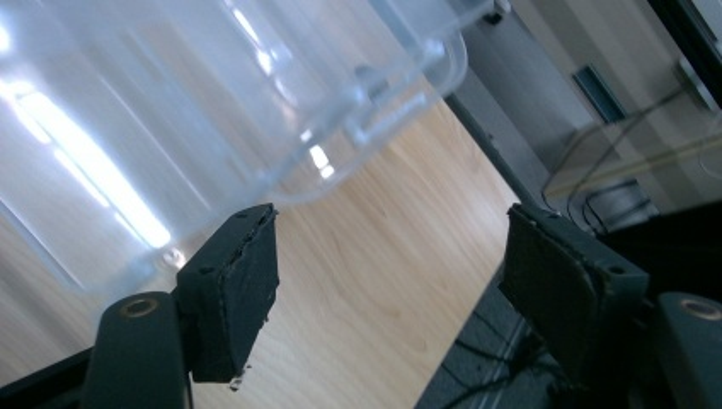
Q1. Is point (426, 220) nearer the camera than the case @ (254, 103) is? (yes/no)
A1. No.

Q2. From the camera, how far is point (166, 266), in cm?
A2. 25 centimetres.

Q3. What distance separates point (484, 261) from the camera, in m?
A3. 0.41 metres.

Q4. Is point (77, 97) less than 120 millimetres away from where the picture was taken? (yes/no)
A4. No.

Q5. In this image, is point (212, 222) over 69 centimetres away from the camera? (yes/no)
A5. No.

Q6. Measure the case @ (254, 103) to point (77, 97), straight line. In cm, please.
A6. 13 centimetres.

